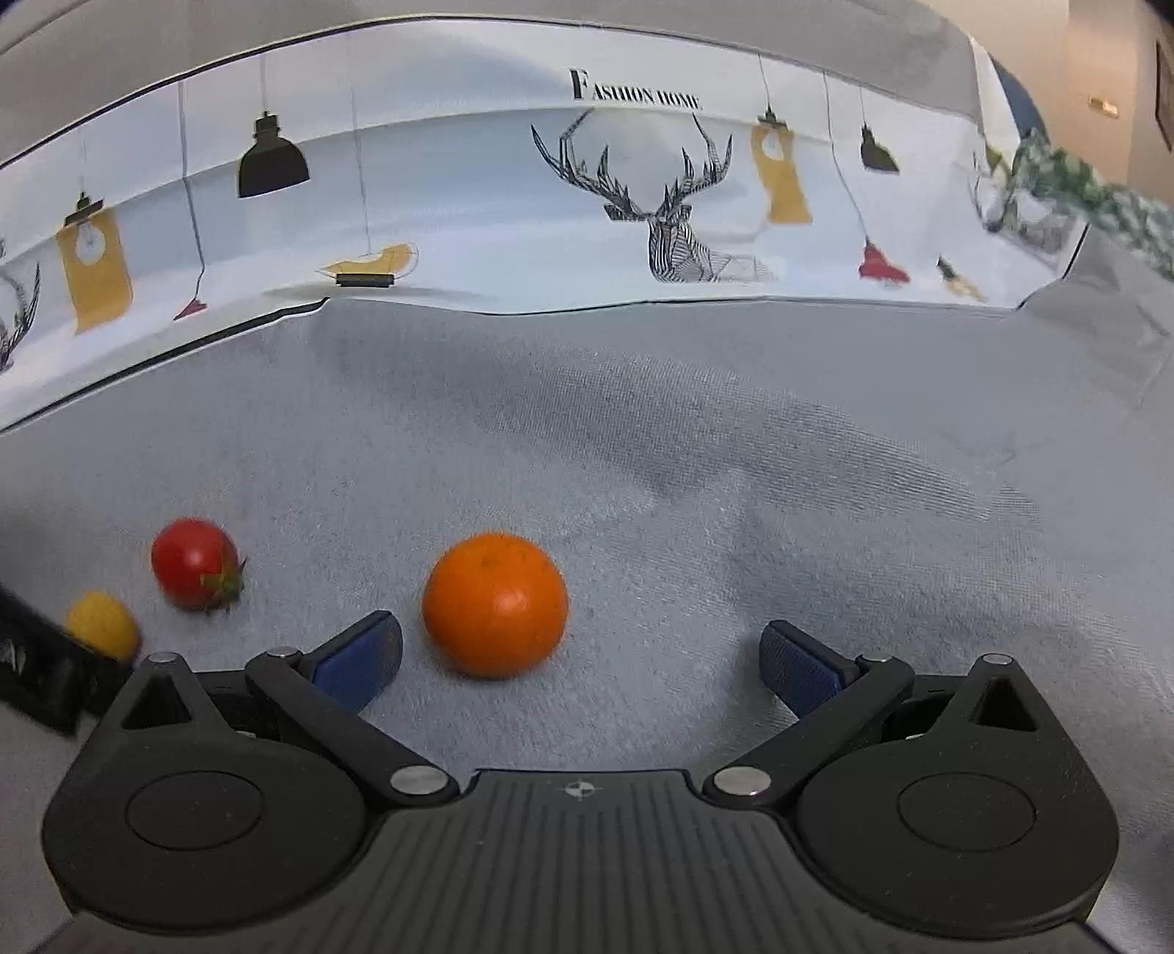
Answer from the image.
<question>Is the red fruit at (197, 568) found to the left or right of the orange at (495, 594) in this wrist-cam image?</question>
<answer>left</answer>
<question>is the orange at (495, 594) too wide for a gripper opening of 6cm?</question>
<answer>no</answer>
